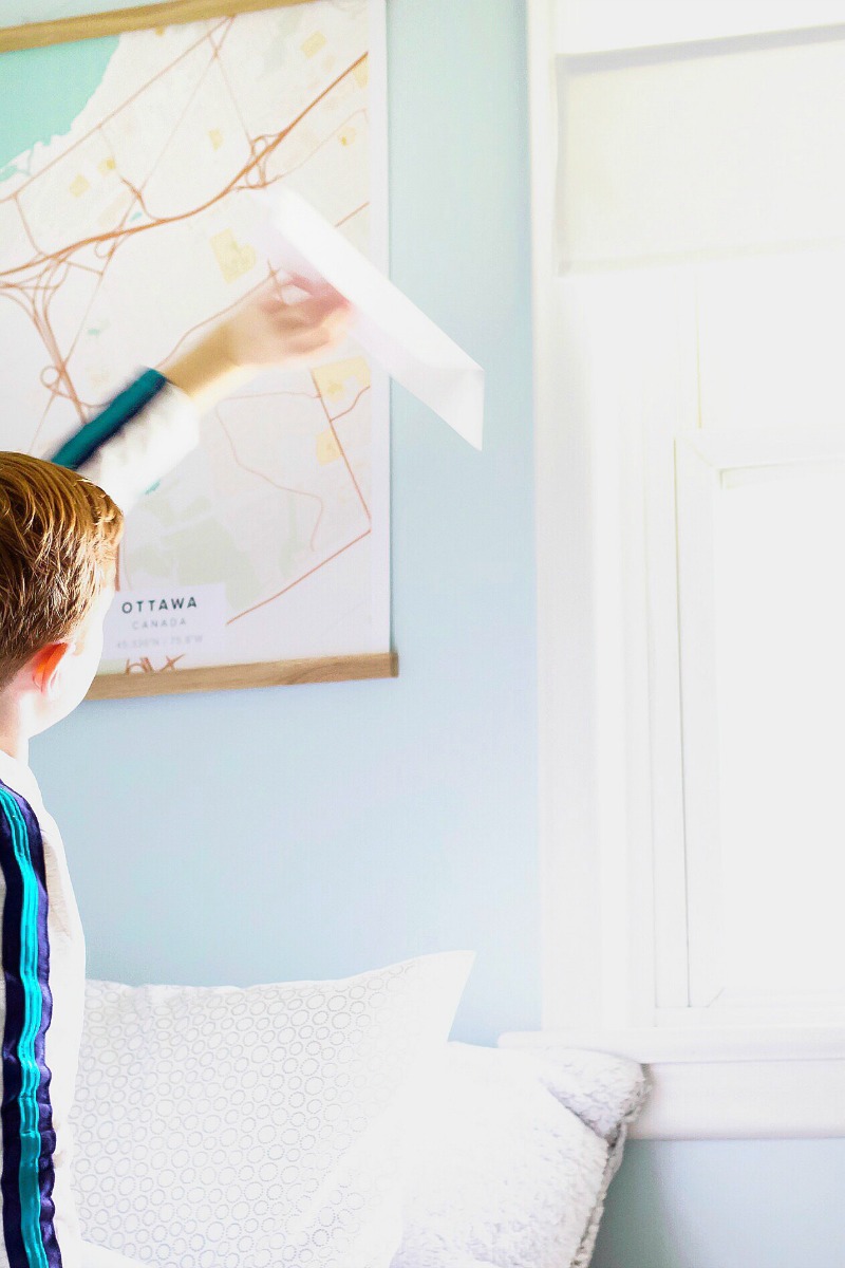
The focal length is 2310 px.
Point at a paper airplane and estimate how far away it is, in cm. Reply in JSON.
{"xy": [376, 311], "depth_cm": 180.4}
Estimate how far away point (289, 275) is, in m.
1.798
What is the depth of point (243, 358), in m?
1.803
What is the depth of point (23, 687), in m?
1.543
